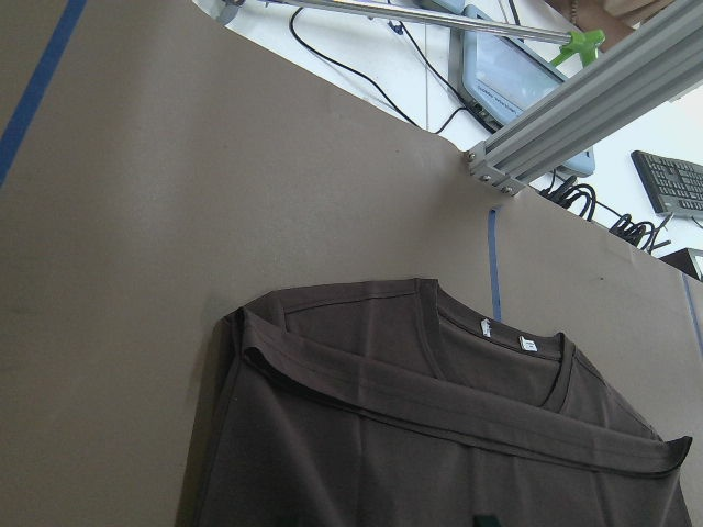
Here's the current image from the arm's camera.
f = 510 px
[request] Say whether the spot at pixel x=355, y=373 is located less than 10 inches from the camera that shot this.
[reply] No
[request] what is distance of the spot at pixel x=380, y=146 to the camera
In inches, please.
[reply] 18.7 inches
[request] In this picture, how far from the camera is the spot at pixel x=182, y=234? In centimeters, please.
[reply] 33.3 centimeters
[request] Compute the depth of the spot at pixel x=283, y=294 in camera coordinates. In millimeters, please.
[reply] 358 millimeters
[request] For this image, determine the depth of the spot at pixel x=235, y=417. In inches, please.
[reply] 12.1 inches
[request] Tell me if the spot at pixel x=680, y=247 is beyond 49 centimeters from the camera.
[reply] Yes
